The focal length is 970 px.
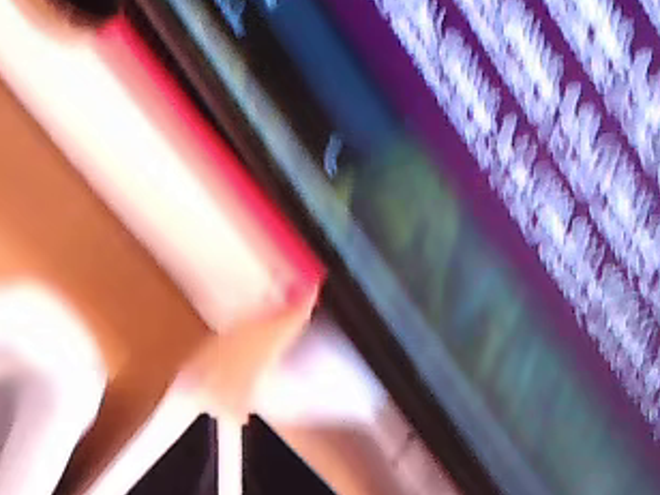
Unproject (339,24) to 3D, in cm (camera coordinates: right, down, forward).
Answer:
(0.2, -4.9, 21.6)

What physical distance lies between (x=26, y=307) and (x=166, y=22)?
0.252 feet

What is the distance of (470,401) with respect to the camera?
0.855 ft

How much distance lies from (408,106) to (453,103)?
0.011 m

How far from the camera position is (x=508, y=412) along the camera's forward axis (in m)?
0.257

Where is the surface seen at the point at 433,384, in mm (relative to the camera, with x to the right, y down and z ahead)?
(27, 36, 264)

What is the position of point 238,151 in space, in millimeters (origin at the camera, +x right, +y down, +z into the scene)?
(-23, -24, 243)

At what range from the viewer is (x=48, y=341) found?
215 millimetres

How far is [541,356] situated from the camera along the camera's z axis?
241mm

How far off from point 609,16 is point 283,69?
0.244 ft

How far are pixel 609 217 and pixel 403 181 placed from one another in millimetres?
46

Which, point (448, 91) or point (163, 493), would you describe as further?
point (448, 91)

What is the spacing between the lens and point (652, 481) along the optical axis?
0.810ft

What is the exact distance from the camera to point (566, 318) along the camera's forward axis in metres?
0.231

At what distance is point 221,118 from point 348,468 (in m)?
0.204

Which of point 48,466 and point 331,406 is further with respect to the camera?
point 331,406

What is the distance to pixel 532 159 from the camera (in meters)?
0.212

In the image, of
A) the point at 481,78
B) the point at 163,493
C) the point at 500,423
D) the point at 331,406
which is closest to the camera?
the point at 163,493

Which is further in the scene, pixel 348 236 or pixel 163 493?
pixel 348 236

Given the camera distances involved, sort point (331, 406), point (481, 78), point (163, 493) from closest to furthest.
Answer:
point (163, 493) → point (481, 78) → point (331, 406)

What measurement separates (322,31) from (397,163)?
0.116ft

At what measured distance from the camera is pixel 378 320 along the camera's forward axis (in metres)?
0.258

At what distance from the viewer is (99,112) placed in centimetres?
23.9
